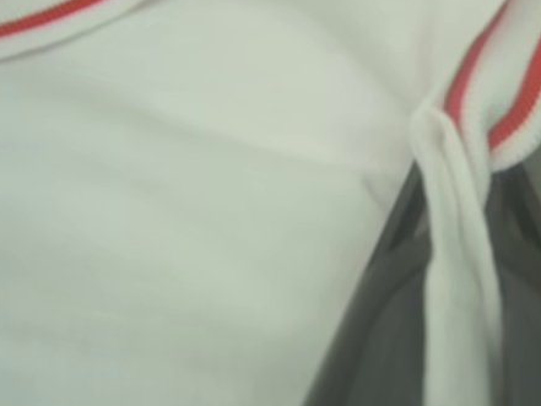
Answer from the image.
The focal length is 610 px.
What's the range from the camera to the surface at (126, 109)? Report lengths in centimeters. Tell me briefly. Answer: The surface at (126, 109) appears at a camera distance of 12.0 cm.
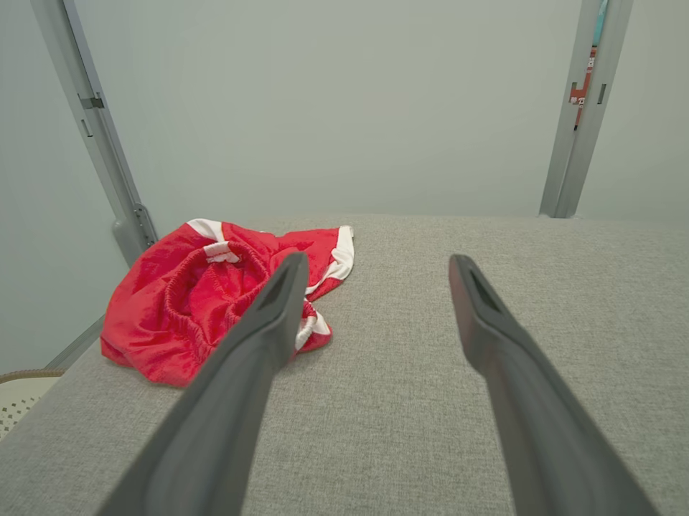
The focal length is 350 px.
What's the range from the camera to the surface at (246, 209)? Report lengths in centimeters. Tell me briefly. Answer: The surface at (246, 209) appears at a camera distance of 86.5 cm.
